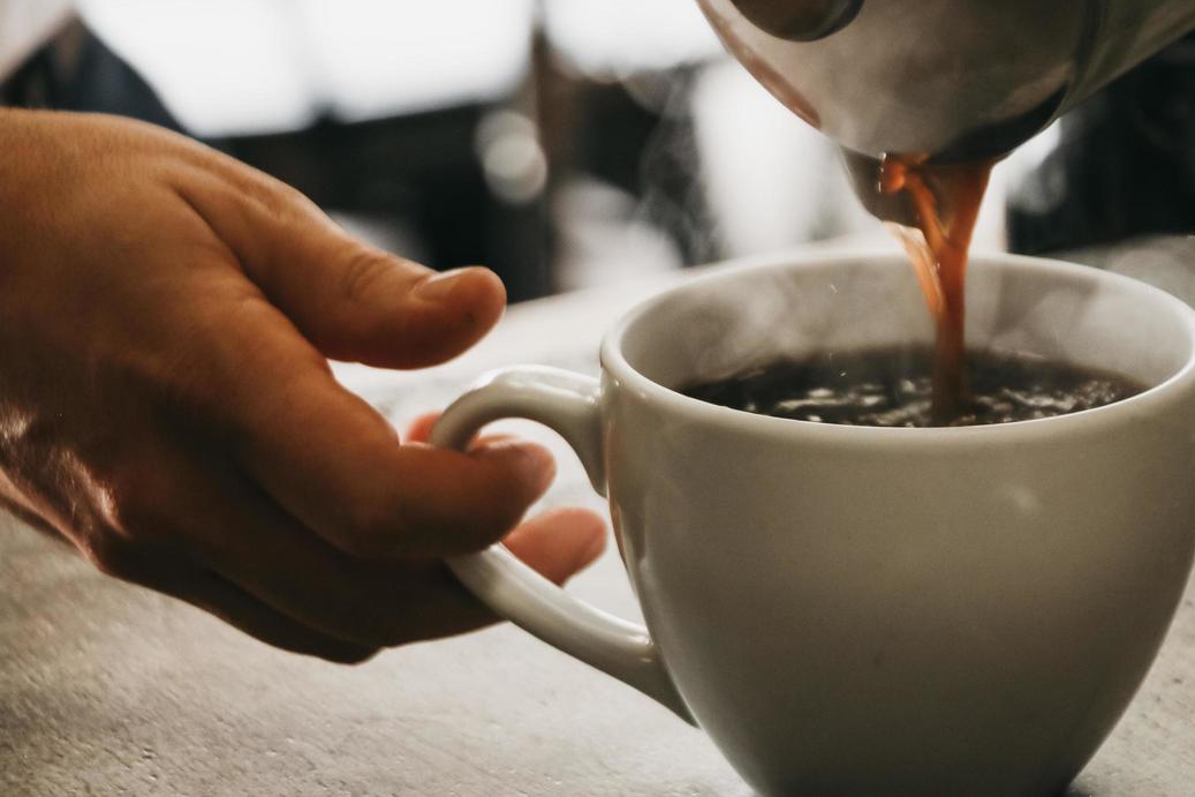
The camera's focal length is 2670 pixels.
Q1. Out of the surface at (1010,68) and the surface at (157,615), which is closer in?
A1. the surface at (1010,68)

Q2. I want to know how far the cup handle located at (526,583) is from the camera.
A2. 458 millimetres

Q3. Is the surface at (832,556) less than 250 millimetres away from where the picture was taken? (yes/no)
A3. no

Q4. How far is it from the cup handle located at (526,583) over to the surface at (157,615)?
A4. 99 millimetres

